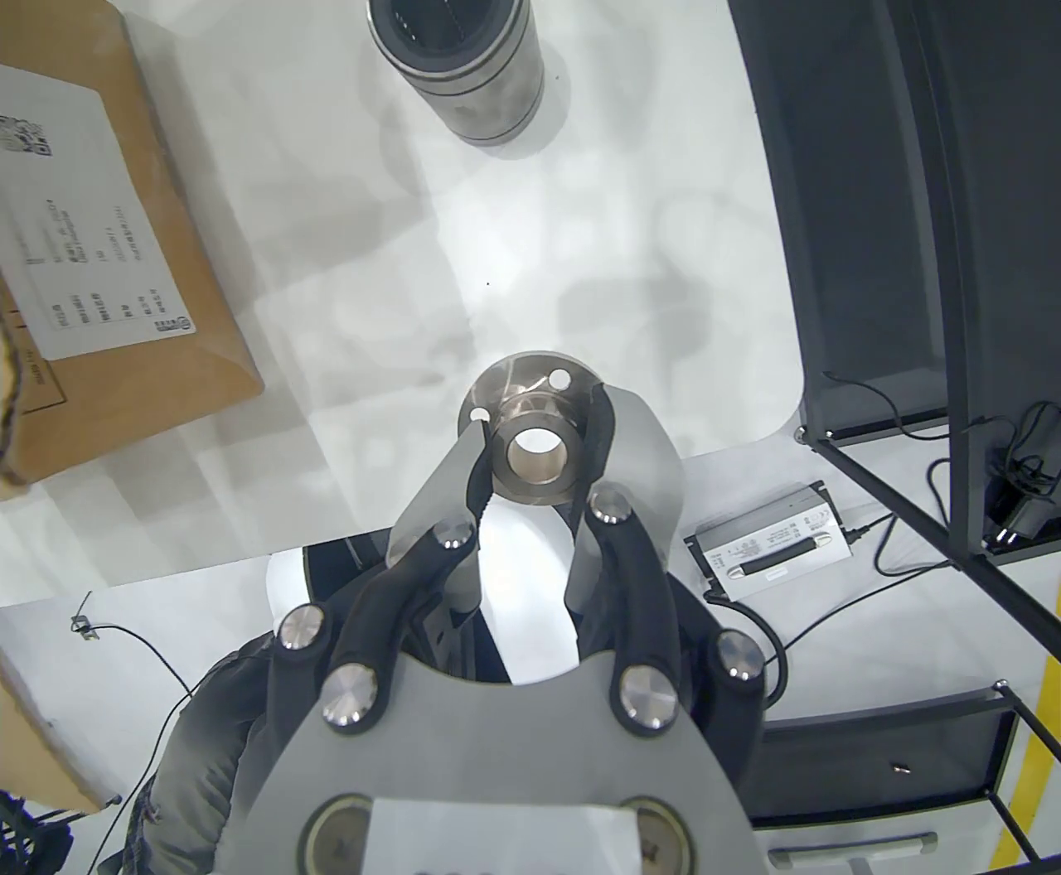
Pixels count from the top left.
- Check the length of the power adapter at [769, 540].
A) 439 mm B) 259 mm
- B
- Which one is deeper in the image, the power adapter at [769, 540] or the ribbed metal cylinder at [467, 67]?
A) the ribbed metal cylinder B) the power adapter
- B
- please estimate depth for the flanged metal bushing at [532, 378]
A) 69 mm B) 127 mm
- B
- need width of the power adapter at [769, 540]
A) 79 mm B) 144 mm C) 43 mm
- B
